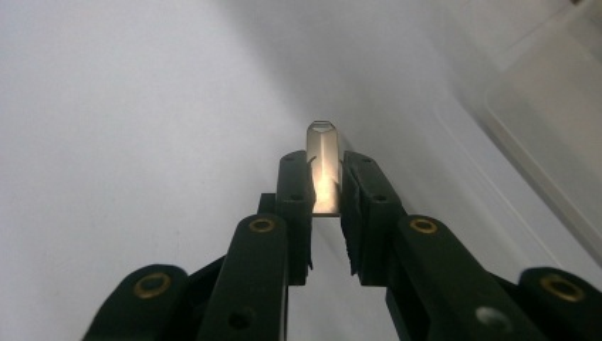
**depth of point (572, 155)
A. 9.4 centimeters
B. 19.8 centimeters
C. 13.7 centimeters
D. 28.7 centimeters**
C

**Is point (555, 118) less than 7 centimeters from the camera?
A. Yes
B. No**
B

**What's the length of the vector from point (555, 118) to point (469, 151)?
A. 6.8 centimeters
B. 4.4 centimeters
C. 15.9 centimeters
D. 10.4 centimeters**
B

**What is the depth value of point (237, 208)?
A. 13.4 centimeters
B. 7.7 centimeters**
A

**Check whether point (415, 203) lies at a greater depth than point (311, 26).
A. No
B. Yes**
A

**Tell me the distance from the viewpoint to point (469, 151).
A. 8.0 centimeters
B. 13.8 centimeters
C. 23.8 centimeters**
B

**What is the distance between point (572, 155) and point (311, 26), measured point to point?
A. 7.5 centimeters
B. 13.4 centimeters**
B

